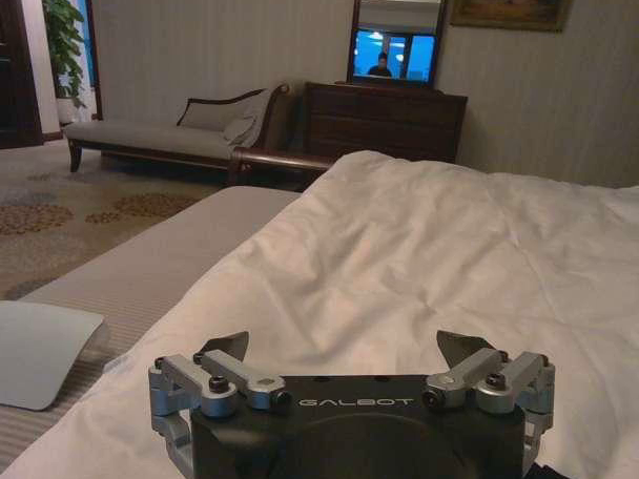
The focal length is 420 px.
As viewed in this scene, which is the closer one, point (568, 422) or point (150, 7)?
point (568, 422)

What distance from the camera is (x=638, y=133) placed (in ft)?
10.158

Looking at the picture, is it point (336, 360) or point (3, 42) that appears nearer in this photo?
point (336, 360)

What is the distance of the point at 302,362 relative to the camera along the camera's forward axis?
0.411m

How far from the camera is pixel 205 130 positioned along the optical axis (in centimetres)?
352.6

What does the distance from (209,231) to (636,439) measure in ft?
3.457

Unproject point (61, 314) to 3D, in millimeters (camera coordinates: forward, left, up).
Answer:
(621, 387, -113)

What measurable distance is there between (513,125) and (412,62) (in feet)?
3.054

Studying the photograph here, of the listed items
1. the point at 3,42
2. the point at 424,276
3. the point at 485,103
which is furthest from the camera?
the point at 3,42

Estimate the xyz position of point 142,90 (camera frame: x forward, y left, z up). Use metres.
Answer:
(3.676, 1.560, 1.311)

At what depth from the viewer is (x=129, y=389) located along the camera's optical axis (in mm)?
316

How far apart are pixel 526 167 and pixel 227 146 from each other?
7.685 ft

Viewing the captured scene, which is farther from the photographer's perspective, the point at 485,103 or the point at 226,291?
the point at 485,103

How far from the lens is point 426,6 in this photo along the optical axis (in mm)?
3089

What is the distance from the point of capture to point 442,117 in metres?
2.884

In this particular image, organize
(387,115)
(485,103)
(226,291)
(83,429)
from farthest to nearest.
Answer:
1. (485,103)
2. (387,115)
3. (226,291)
4. (83,429)

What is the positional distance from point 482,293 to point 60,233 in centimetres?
223.1

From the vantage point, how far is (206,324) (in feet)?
1.314

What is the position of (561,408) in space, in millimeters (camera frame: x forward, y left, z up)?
(374, -222, -155)

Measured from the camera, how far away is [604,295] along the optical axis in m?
0.608

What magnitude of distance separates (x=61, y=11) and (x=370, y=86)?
3.518 metres

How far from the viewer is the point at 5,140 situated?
3757 mm

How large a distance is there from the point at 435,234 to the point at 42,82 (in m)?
4.601
